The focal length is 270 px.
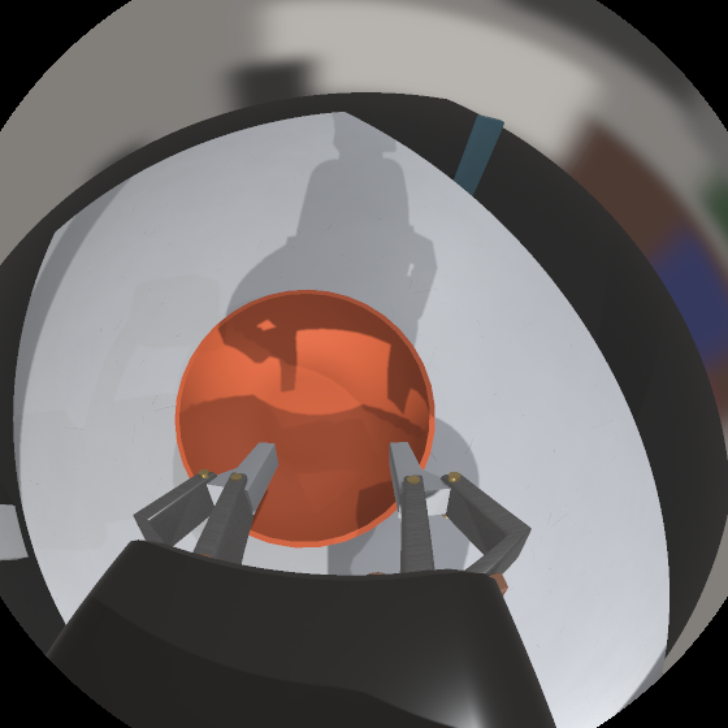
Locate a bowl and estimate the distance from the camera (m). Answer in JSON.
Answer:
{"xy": [311, 407], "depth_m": 0.158}

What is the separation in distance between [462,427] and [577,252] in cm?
235.8

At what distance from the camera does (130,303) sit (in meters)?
0.176

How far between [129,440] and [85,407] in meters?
0.069

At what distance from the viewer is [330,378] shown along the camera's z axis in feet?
0.543

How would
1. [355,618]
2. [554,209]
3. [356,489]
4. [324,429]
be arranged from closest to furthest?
[355,618]
[356,489]
[324,429]
[554,209]

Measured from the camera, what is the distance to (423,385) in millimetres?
135

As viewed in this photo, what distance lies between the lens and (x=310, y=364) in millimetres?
168

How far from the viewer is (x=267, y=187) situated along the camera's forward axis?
0.801ft

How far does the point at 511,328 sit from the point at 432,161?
2.317 meters

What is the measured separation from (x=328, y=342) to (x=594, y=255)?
2.676 meters

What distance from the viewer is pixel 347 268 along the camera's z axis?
205 millimetres

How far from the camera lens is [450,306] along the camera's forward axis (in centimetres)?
20.1

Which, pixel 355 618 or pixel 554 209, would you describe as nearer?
pixel 355 618

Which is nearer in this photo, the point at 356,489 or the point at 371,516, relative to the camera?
the point at 371,516

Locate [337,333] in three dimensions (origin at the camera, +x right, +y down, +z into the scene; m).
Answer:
(-0.016, -0.019, 0.163)

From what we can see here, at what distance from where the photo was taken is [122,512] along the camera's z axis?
0.115 m

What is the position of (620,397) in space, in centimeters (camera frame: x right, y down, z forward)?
(27.0, 3.5, 18.9)
